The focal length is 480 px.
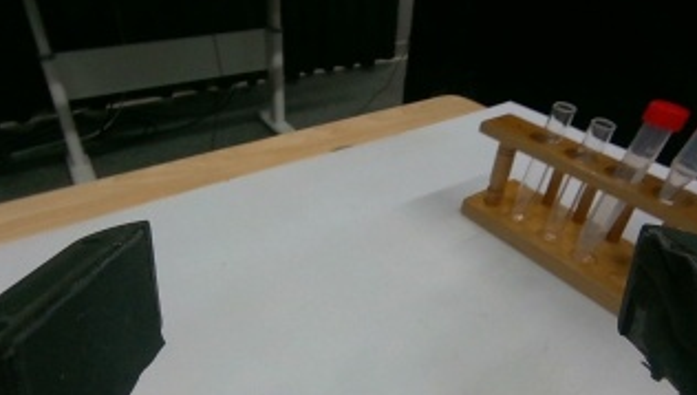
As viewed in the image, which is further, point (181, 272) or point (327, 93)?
point (327, 93)

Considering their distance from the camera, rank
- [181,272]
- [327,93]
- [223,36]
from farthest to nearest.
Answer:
[327,93], [223,36], [181,272]

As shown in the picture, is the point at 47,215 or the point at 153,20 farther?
the point at 153,20

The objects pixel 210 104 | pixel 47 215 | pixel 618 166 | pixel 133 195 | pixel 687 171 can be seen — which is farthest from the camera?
pixel 210 104

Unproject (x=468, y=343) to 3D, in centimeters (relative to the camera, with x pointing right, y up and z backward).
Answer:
(7.5, -9.0, -29.3)

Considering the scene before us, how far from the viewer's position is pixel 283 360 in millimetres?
275

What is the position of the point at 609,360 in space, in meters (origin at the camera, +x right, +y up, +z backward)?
(0.159, -0.100, -0.287)

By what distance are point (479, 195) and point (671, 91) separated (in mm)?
708

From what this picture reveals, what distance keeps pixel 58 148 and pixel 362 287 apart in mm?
1799

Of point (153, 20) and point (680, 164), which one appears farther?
point (153, 20)

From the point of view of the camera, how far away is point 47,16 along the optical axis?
5.252 feet

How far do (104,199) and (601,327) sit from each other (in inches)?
16.48

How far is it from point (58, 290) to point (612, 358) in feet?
1.03

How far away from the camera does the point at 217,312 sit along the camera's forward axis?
11.98 inches

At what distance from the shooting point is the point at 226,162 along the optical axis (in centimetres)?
51.0

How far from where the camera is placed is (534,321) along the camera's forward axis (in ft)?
1.02

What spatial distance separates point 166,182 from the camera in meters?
0.47

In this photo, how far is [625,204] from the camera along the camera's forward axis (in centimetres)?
31.6

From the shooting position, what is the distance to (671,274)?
7.5 cm

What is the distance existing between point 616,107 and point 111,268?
111.2 cm

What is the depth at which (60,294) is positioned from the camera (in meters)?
0.06

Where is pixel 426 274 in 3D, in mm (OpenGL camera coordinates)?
(56, -56, -345)

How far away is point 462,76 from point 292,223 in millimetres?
1146
